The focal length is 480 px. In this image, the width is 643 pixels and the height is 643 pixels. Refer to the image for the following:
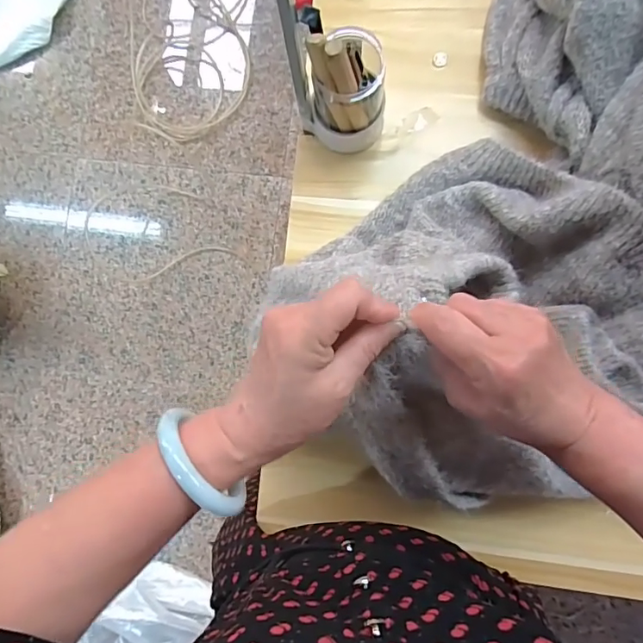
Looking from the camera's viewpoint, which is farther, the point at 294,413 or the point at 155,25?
the point at 155,25

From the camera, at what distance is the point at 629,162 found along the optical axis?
1.395 feet

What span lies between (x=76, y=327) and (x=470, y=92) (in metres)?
1.184

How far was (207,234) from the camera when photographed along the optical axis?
1327 mm

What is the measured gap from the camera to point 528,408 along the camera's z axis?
25.9 centimetres

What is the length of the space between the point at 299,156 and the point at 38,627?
1.685 ft

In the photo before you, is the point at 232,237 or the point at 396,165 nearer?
the point at 396,165

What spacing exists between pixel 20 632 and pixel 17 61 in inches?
65.42

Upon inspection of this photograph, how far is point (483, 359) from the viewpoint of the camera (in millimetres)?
248

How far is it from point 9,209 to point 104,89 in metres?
0.439

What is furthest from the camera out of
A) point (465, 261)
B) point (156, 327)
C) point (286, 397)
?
point (156, 327)

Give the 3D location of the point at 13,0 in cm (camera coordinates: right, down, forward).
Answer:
(-89.3, -92.9, 139.7)

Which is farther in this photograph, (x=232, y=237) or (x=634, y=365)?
(x=232, y=237)

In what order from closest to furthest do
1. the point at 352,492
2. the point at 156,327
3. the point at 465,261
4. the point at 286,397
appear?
the point at 286,397 → the point at 465,261 → the point at 352,492 → the point at 156,327

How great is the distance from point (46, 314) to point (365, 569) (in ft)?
4.277

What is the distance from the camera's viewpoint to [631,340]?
17.96 inches

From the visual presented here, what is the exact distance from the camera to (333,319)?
0.791 feet

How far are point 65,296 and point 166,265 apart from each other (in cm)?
30.8

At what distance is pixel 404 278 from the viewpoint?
33.5 cm

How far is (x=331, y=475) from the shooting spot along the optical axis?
0.550 m

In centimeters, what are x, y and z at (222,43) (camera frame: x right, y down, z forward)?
(-27.6, -77.4, 136.1)

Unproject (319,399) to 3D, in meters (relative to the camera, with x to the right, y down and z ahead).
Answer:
(-0.001, 0.041, 0.250)

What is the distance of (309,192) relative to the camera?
588mm
